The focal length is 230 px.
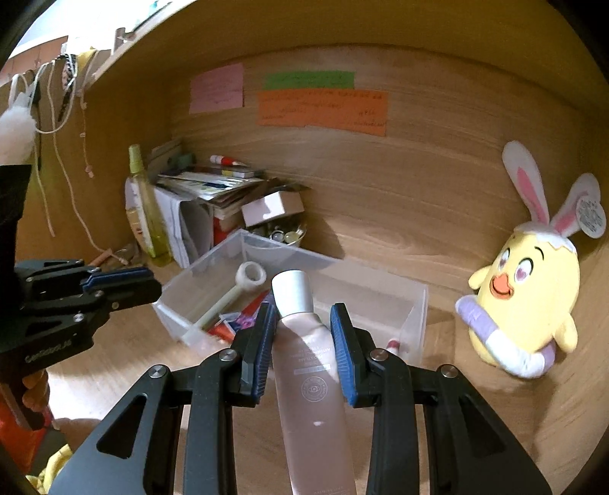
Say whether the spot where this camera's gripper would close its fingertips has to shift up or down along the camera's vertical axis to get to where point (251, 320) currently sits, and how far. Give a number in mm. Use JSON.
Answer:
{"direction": "down", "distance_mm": 36}

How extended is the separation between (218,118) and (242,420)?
0.471 meters

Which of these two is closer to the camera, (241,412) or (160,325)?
(241,412)

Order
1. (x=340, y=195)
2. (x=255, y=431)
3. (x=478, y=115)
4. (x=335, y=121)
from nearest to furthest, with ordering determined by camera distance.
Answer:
1. (x=255, y=431)
2. (x=478, y=115)
3. (x=335, y=121)
4. (x=340, y=195)

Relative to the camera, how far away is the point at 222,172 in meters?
0.370

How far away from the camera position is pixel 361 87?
9.91 inches

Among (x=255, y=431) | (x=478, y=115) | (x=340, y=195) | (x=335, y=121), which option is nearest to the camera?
(x=255, y=431)

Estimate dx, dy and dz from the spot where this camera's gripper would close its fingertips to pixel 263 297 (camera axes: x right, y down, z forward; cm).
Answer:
(-5.1, 2.3, 18.4)

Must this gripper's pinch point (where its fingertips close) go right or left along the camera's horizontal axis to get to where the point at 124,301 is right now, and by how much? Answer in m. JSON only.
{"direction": "left", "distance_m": 0.113}

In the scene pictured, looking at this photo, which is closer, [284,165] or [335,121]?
[335,121]

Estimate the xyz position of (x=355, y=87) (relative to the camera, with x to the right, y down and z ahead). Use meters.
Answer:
(0.075, -0.225, 0.255)

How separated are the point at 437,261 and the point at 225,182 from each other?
0.339 metres

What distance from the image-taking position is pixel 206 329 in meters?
0.259

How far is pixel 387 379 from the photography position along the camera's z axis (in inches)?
2.53

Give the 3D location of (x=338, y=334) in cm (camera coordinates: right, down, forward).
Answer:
(1.7, 3.5, 9.7)

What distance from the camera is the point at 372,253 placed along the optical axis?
0.373 meters

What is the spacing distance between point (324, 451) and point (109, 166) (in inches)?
21.21

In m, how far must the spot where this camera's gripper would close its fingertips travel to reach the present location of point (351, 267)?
0.151

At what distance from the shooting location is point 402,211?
0.316m

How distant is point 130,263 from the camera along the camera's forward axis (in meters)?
0.372

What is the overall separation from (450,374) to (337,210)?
0.324 metres

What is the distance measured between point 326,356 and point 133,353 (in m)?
0.273

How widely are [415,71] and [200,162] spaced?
0.435 metres

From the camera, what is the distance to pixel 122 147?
34.7 centimetres

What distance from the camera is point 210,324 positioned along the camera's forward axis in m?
0.265

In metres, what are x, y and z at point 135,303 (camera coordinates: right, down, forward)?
(-0.109, 0.033, 0.127)

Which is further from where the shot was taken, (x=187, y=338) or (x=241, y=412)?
(x=187, y=338)
